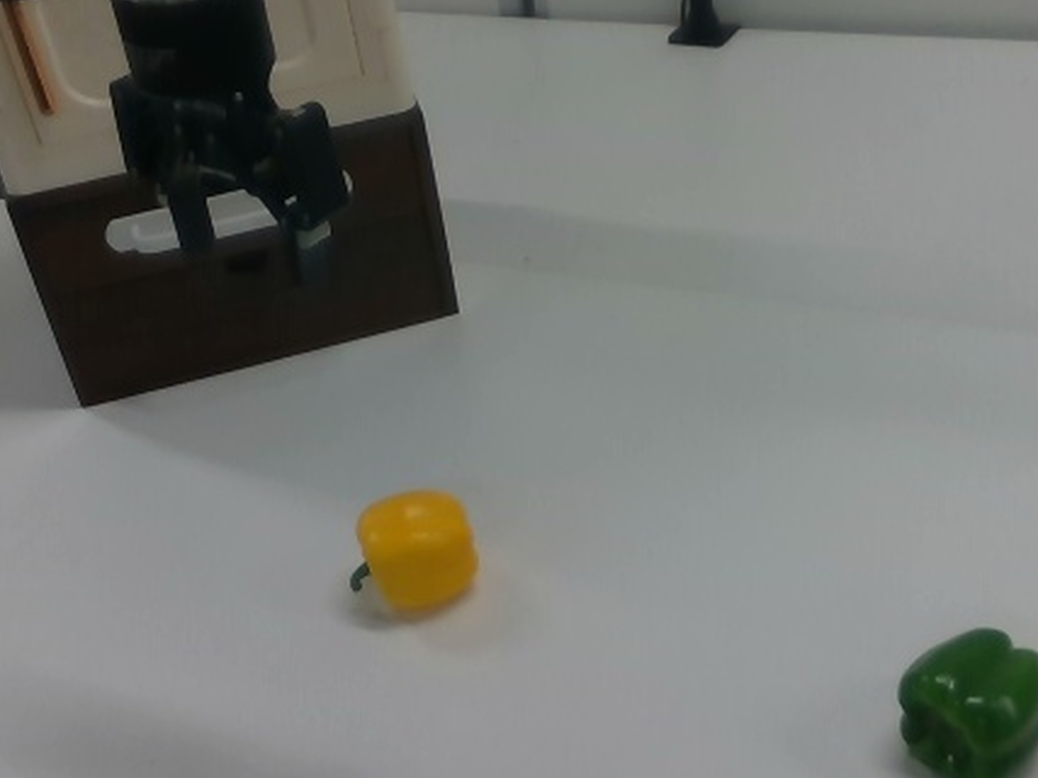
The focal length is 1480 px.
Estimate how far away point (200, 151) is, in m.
0.80
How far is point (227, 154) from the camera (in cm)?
77.4
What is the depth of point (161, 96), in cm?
75.1
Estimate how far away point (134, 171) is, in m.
0.84
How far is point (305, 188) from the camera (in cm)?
75.8
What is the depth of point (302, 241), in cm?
79.0
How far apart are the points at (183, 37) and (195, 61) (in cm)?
1.3
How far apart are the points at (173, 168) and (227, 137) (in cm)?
5.5
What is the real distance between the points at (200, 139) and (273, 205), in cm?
5.6
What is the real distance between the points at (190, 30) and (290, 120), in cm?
6.5
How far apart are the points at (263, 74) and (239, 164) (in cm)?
4.9
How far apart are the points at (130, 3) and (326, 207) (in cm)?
14.3
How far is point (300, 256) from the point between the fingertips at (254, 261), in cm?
5.3
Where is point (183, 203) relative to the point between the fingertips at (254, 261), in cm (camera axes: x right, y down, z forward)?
-4.1, -3.4, 0.5
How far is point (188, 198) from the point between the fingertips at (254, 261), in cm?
5.4
